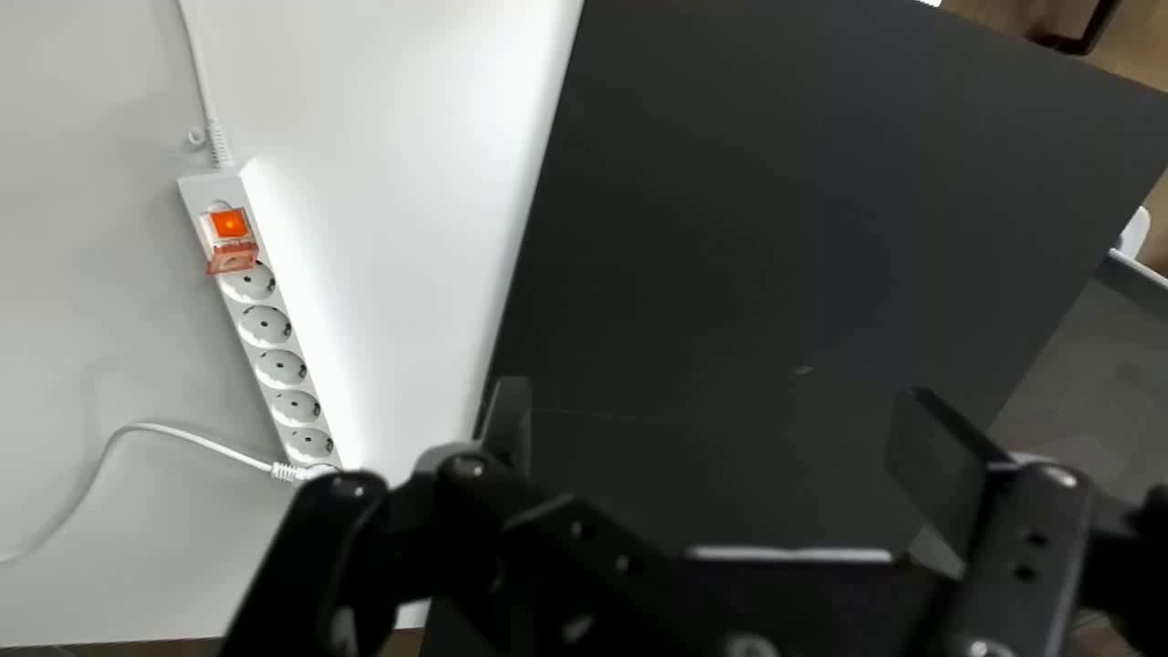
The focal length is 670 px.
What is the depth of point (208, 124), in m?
0.50
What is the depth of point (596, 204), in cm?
58.9
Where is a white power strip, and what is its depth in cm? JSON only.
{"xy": [216, 202], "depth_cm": 50.3}
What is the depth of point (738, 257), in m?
0.64
